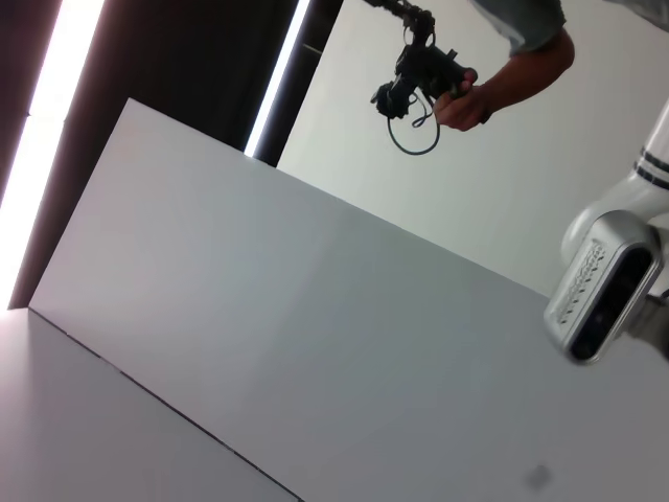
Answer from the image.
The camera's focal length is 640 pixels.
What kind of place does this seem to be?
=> It looks like an indoor space with plain pale panels and a dark ceiling.
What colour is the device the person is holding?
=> Black.
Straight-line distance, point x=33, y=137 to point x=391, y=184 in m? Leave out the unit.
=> 1.26
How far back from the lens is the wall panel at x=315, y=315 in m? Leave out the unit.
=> 0.87
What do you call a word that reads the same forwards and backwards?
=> A palindrome.
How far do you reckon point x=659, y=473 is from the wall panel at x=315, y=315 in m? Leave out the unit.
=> 0.45
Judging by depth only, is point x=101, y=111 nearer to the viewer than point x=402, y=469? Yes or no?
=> No.
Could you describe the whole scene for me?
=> The view is tilted, showing large plain pale panels beneath a dark ceiling with bright strip lights. At the top, a person's arm reaches in, holding a dark device with a looped cable. On the right is part of a white robot arm with a silver, rounded device that has a dark front.
